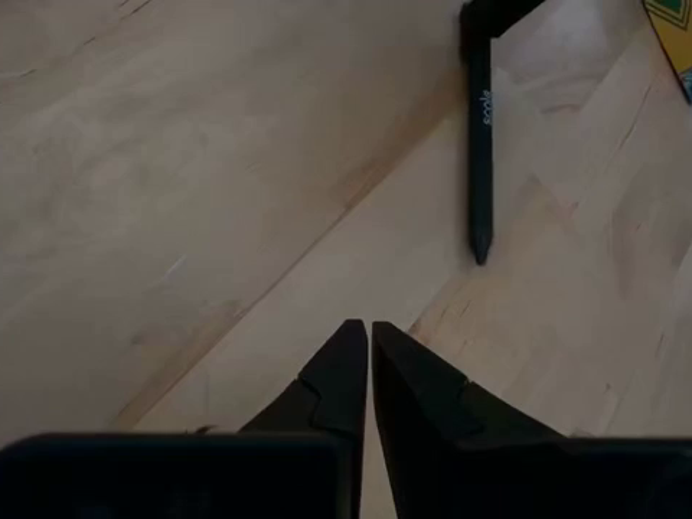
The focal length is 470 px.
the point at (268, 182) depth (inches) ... 6.7
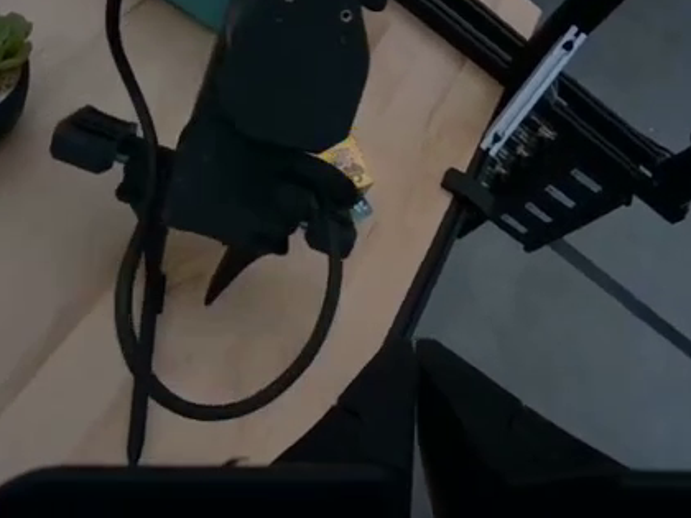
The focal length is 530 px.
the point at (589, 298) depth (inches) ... 71.9
